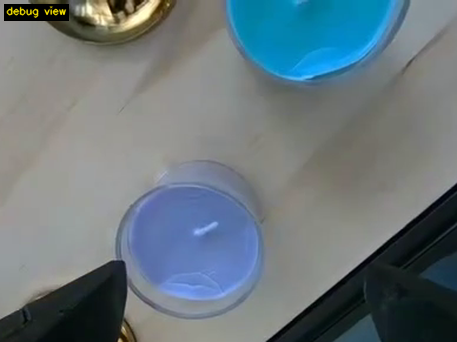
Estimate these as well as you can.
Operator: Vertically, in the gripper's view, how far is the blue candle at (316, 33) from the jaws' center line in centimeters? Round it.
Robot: up: 7cm
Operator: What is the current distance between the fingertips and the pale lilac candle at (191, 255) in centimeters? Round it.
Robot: 4cm
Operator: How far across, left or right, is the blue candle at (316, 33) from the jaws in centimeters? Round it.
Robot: right: 2cm
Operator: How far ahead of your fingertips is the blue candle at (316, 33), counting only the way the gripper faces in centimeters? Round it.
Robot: 3cm
